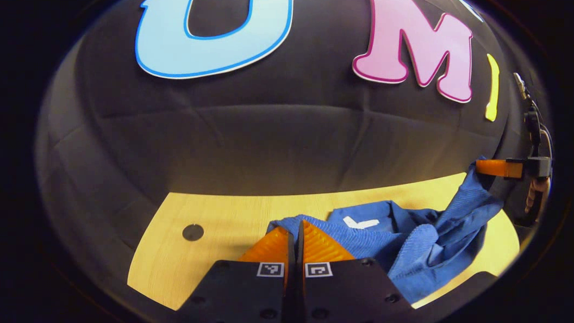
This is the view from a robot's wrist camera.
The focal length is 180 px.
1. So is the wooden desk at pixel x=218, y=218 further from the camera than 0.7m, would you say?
no
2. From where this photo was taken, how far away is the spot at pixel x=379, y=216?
Somewhere near 0.350m.
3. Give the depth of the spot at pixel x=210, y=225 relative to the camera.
Looks like 0.344m.
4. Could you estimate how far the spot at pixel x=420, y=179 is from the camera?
That's 0.430m.
